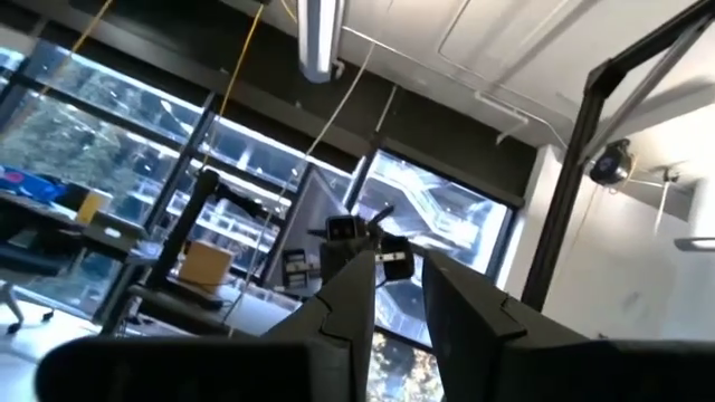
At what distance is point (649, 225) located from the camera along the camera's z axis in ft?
10.006

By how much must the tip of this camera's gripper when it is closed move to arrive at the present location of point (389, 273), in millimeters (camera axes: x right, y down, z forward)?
(31, 79, 413)

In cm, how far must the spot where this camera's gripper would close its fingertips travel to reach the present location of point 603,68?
87.0

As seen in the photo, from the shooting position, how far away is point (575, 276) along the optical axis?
9.834ft

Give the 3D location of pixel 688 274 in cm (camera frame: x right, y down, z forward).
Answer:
(251.6, 53.1, 274.4)

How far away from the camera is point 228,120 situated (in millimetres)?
3616

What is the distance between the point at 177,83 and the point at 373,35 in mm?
2046

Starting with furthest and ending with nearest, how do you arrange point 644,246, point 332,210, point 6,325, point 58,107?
1. point 58,107
2. point 644,246
3. point 6,325
4. point 332,210

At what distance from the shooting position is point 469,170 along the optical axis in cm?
352.6

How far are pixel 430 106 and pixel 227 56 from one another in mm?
2097

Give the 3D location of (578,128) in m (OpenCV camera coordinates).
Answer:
(0.471, -0.165, 0.777)

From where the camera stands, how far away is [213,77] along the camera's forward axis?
11.673ft

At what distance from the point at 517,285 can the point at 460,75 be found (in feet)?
6.367

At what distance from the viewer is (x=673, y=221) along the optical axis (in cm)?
306.2

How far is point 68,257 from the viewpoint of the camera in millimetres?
2962

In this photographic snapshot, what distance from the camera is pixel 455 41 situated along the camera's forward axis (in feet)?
9.240

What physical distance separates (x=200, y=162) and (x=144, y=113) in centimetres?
75.7

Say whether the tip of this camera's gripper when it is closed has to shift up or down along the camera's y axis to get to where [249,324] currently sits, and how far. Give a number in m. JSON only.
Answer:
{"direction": "down", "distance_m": 0.358}

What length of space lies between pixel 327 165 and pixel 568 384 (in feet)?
11.744

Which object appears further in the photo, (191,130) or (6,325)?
(191,130)

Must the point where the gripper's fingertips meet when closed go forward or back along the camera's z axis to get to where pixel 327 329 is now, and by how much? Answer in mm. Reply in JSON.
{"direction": "back", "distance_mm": 49}

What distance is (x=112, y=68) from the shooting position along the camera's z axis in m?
3.585

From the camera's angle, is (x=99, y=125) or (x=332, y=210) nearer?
(x=332, y=210)

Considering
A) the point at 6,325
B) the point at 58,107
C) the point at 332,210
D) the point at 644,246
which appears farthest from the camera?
the point at 58,107

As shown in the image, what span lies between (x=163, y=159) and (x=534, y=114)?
11.527 ft

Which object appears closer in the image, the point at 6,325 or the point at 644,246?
the point at 6,325

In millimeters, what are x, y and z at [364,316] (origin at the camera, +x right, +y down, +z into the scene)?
(1, 23, 74)
